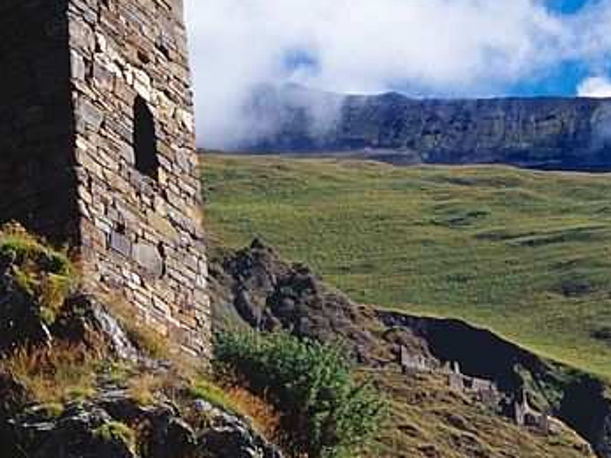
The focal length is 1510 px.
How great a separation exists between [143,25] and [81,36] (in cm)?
146

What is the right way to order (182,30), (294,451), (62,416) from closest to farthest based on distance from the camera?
1. (62,416)
2. (294,451)
3. (182,30)

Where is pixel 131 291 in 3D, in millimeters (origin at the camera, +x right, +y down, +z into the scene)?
(-1701, 614, 14934)

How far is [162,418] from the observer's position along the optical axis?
37.5 feet

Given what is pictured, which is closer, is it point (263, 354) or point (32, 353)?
point (32, 353)

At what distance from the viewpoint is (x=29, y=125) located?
50.7ft

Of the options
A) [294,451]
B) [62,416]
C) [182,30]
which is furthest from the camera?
[182,30]

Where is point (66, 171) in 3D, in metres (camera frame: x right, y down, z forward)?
(-2.32, -0.56, 14.92)

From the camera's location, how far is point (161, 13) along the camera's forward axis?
17738mm

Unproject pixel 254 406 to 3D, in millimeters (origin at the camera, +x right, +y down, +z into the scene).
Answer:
(-476, 1661, 14194)

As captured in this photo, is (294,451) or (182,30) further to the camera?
(182,30)

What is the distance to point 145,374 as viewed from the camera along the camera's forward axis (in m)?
12.4

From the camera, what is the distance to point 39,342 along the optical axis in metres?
12.5

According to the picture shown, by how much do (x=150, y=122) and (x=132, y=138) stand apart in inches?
14.0

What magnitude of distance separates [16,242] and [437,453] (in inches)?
2198

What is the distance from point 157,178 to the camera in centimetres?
1627

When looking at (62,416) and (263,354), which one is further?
(263,354)

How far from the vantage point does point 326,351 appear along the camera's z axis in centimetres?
1595

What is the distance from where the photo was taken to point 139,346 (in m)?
13.3

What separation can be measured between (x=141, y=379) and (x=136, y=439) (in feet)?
3.25

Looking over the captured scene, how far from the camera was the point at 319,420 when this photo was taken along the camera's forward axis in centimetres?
1495

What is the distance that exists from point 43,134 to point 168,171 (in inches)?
68.4

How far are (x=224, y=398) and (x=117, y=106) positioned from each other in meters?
4.66
